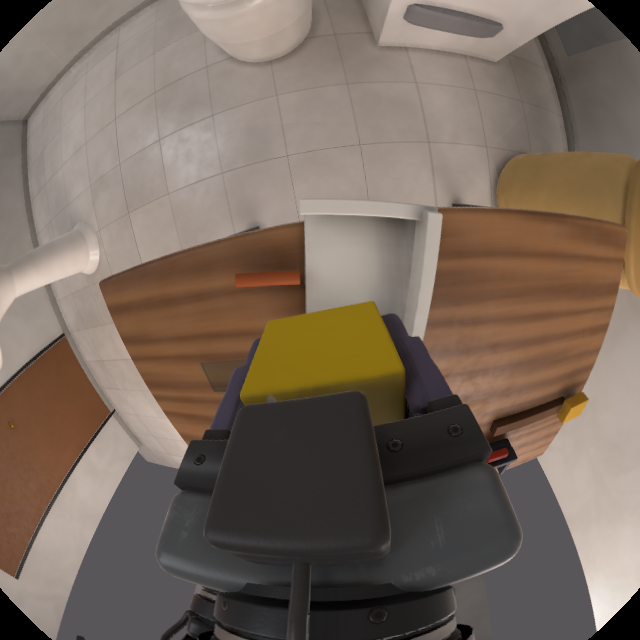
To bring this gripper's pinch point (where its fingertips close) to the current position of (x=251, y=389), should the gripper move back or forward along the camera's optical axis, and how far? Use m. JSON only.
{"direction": "back", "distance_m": 0.063}

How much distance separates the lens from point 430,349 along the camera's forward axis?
328 millimetres

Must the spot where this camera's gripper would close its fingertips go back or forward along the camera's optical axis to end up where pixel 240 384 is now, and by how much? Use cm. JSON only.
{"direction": "back", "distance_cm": 4.2}

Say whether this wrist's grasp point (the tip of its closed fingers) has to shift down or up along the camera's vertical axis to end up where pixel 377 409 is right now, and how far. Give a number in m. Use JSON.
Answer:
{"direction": "down", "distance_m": 0.020}

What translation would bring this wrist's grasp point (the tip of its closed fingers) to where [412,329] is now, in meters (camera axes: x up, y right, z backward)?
(0.006, 0.090, -0.089)

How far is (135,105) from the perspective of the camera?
70.3 cm

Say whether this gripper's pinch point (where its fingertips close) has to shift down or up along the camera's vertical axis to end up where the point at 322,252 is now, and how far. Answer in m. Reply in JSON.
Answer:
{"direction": "up", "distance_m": 0.090}

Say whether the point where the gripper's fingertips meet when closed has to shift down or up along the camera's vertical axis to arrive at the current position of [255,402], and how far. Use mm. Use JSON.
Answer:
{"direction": "down", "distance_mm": 17}

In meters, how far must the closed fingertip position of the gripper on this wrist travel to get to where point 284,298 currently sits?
0.161

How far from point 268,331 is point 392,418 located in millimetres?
79

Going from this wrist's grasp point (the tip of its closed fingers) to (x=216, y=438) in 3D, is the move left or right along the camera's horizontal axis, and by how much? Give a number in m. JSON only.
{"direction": "left", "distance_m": 0.045}

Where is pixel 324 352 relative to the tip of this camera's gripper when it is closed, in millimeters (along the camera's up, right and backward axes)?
(2, -3, 51)

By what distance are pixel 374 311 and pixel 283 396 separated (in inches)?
2.60

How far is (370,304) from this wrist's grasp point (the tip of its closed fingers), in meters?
0.039

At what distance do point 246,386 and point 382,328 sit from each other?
0.065 metres

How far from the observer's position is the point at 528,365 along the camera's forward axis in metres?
0.335

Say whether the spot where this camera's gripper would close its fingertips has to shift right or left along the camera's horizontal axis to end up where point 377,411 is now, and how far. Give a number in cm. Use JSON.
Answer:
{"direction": "right", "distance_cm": 1.8}

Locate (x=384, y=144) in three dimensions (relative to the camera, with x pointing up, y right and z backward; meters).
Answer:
(0.719, 0.264, -0.833)

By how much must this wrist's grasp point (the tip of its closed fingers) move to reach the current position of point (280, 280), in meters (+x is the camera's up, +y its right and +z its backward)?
(0.058, -0.047, -0.107)

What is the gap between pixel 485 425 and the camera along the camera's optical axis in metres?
0.406
